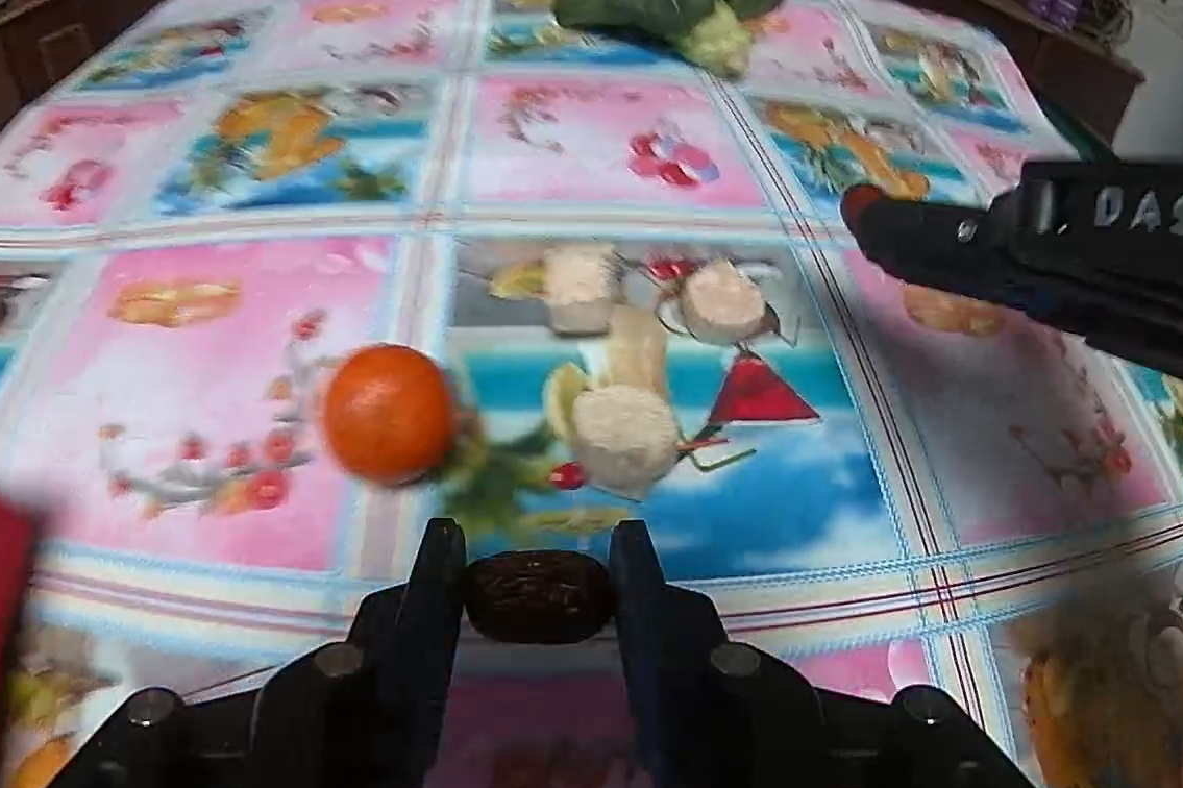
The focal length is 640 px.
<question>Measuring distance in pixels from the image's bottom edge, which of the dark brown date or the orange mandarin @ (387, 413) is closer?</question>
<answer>the dark brown date</answer>
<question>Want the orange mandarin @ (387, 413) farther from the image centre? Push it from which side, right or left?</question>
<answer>right</answer>
